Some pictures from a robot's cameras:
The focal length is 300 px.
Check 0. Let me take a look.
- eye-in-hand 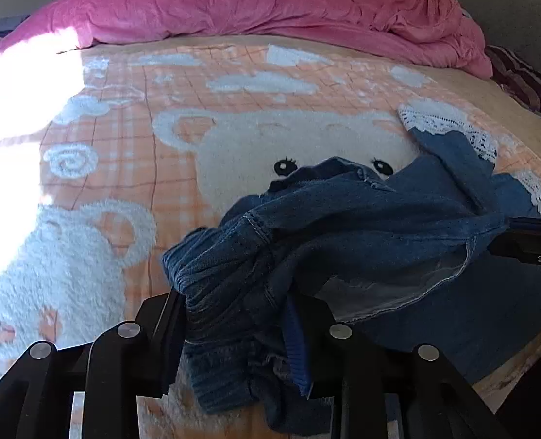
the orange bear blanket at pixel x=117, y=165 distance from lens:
0.276 m
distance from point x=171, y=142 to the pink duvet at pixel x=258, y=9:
0.648 m
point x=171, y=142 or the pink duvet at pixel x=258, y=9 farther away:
The pink duvet at pixel x=258, y=9
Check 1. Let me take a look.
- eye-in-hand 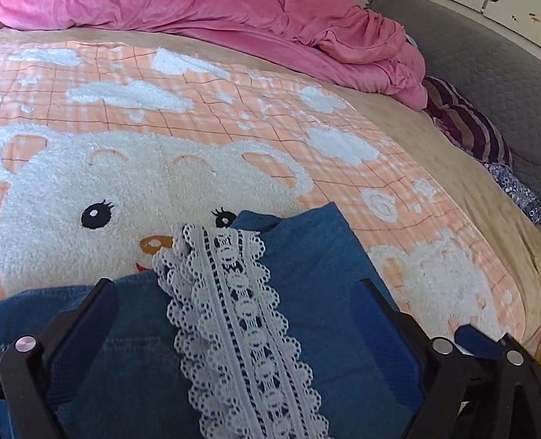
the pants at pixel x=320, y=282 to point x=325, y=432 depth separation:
0.077 m
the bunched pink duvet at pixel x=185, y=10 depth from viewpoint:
0.614 m
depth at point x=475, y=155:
0.931 m
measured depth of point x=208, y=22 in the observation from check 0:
0.690 m
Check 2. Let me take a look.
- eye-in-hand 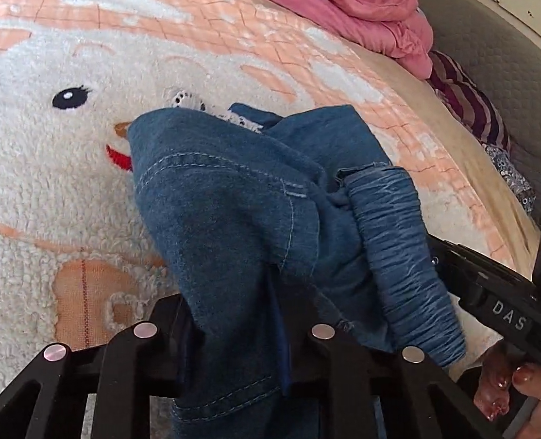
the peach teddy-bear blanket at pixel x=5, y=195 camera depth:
0.107 m
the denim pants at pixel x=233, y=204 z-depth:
0.108 m
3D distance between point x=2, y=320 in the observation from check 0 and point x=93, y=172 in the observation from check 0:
0.176 m
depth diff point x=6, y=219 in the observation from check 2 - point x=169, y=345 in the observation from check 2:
0.028 m
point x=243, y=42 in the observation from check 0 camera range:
0.667 m
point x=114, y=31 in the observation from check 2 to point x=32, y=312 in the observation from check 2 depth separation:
0.139 m
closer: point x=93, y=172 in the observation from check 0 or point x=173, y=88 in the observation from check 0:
Point x=93, y=172 in the observation from check 0
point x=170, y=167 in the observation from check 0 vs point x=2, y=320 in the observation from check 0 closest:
Point x=2, y=320 in the observation from check 0
